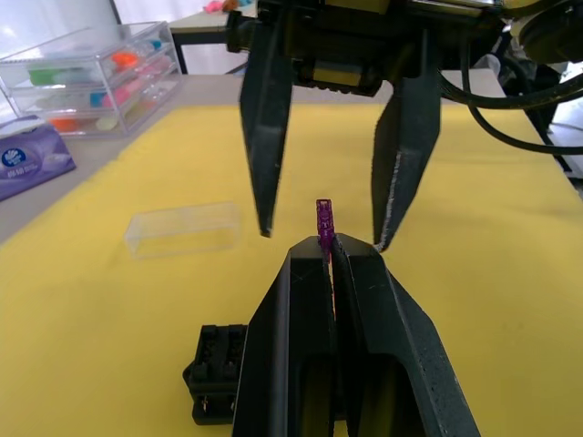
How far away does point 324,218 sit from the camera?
0.326 feet

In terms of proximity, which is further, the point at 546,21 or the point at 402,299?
the point at 546,21

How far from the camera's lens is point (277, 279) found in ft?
0.245

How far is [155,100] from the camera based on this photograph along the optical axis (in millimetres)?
639

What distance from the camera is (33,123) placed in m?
0.442

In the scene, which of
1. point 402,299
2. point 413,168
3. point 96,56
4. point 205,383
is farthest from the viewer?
point 96,56

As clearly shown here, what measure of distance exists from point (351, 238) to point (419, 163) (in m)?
0.044

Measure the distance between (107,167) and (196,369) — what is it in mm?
350

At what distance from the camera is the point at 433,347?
2.46 inches

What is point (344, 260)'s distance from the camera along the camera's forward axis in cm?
7.9

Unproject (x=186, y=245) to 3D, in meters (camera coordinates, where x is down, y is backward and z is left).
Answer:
(0.024, -0.305, 0.090)

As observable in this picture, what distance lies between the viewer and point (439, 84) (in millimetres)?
121

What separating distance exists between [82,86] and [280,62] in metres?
0.515

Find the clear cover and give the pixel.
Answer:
(183, 230)

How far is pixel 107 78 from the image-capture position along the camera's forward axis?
0.517 meters

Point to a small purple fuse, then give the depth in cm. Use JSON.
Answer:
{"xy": [323, 221], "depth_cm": 9.9}

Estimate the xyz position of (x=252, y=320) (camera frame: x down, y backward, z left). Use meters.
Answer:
(0.019, -0.067, 0.007)

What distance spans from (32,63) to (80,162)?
0.529 ft

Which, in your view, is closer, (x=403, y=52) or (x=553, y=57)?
(x=403, y=52)
